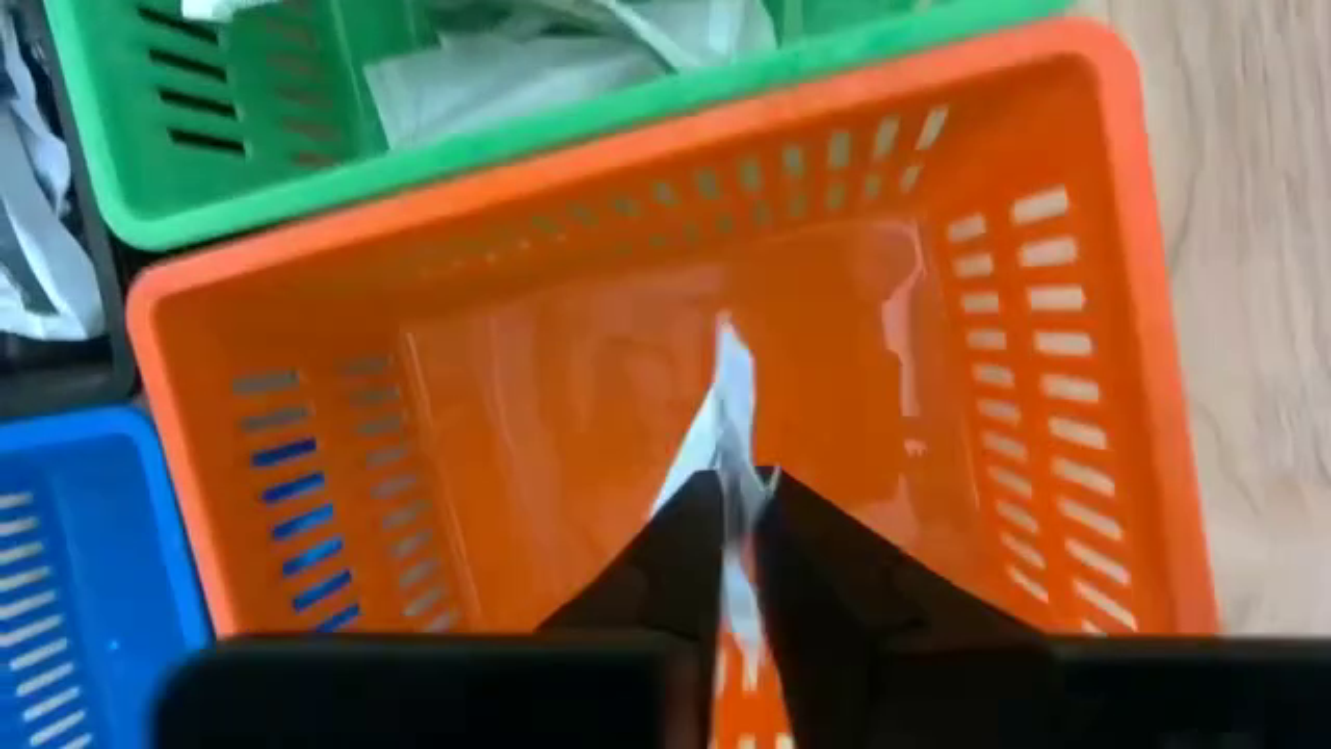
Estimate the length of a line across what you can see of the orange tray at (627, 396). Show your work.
Actual span ≈ 15.1 cm
Edge pixels: (169, 466), (1165, 322)
Span in pixels = √((1165 - 169)² + (466 - 322)²) = 1006 px
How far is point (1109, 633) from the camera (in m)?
0.107
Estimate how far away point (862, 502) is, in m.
0.148
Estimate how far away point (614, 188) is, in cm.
10.2
